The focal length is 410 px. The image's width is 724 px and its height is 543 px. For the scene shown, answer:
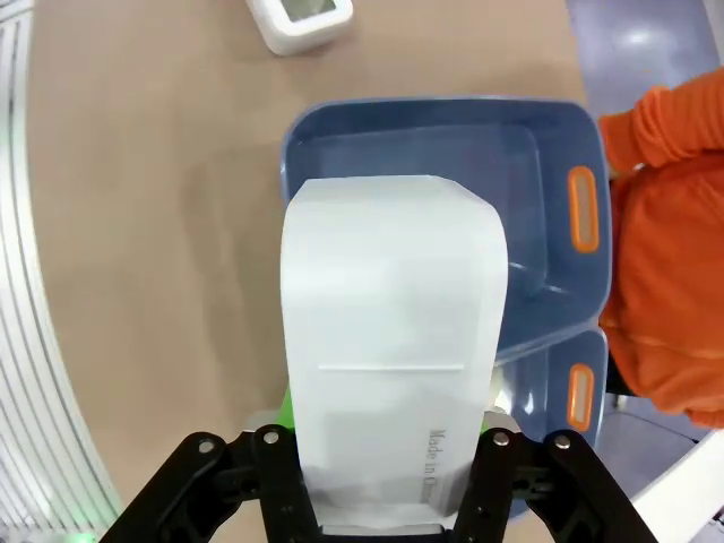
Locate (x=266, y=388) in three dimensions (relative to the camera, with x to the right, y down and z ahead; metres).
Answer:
(-0.088, 0.100, 0.359)

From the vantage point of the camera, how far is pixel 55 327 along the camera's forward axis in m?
0.294

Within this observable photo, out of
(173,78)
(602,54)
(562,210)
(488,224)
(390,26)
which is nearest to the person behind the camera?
(488,224)

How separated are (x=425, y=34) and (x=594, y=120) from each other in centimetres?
18.0

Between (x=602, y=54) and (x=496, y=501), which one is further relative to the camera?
(x=602, y=54)

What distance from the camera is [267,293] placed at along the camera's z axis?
34.6cm

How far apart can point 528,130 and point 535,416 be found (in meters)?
0.328

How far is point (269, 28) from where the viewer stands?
0.278 meters

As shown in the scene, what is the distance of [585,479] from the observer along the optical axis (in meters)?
0.080

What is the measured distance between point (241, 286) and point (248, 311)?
0.023 metres

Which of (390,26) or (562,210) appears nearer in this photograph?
(390,26)

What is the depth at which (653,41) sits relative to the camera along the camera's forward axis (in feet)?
5.211

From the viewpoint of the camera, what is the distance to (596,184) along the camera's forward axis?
0.332m

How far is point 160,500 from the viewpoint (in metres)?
0.075

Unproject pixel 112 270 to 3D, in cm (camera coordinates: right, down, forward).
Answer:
(-21.4, -0.7, 30.4)

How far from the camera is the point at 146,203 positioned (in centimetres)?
30.5

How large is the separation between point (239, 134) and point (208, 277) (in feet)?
0.407

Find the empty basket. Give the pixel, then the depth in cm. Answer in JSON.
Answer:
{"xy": [543, 203], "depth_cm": 39.4}
